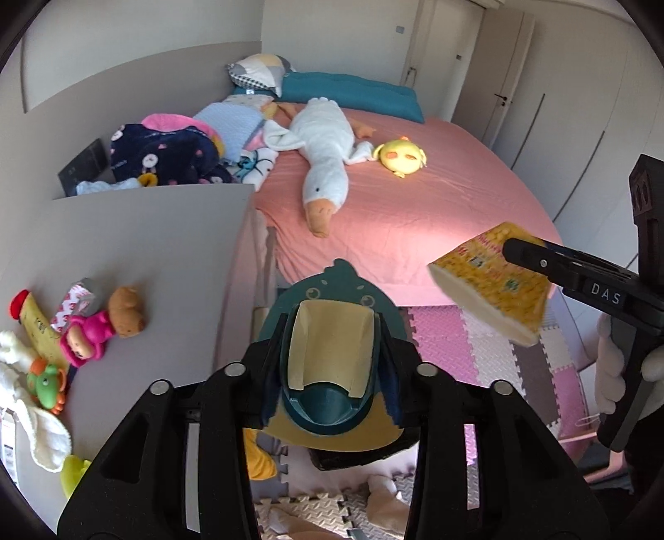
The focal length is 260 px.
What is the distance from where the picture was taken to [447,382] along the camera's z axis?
6.9 centimetres

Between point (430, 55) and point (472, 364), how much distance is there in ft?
13.410

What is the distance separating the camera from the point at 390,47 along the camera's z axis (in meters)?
1.955

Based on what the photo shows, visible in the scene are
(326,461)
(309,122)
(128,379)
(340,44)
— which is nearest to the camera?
(128,379)

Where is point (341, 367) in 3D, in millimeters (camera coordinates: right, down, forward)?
(3, 38, 89)

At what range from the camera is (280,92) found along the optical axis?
138.4 cm

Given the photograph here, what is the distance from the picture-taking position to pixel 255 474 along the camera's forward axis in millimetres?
577

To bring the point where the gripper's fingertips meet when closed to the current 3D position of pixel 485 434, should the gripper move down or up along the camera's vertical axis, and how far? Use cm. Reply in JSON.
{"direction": "down", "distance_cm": 1.7}

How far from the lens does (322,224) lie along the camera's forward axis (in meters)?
0.695

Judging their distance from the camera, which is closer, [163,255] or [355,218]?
[163,255]

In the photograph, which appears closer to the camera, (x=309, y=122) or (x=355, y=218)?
(x=355, y=218)

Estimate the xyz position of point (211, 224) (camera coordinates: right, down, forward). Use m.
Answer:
(-0.144, -0.047, 0.276)

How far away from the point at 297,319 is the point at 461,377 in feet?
3.571

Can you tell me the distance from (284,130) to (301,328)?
3.285 ft

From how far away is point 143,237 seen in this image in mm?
247

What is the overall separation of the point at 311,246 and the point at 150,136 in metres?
0.564

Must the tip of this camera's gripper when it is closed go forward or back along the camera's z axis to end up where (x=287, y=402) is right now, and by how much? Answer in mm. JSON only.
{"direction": "back", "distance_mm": 32}

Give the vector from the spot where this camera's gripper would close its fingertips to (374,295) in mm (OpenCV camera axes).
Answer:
(23, -17, 10)

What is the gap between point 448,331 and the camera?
105.7 cm

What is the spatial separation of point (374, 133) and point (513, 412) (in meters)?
1.414

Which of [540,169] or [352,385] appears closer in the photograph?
[352,385]

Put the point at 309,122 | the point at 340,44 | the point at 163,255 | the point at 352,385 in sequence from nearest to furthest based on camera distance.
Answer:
1. the point at 352,385
2. the point at 163,255
3. the point at 309,122
4. the point at 340,44

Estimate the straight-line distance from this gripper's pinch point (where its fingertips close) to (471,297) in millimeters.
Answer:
96

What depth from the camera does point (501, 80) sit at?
1.657 metres

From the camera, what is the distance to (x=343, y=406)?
9.0cm

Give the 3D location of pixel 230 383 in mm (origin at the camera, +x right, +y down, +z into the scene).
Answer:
(-32, 37, 68)

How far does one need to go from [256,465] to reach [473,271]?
0.829 metres
